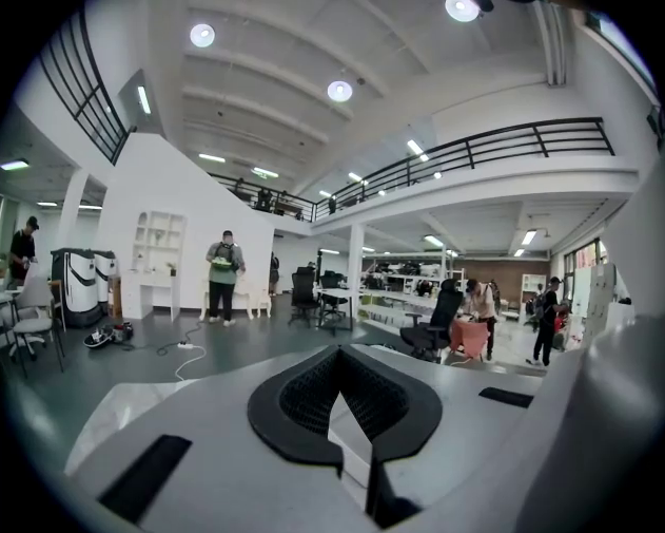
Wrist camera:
[request] Point to a person.
[reply] (222, 275)
[request] Camera-to-point at (213, 338) range, in m?
[reply] 1.76 m
[request] How far off is the point at (292, 211) from the point at (250, 203), in m?
[reply] 1.43 m
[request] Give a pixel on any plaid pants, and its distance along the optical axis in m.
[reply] not found
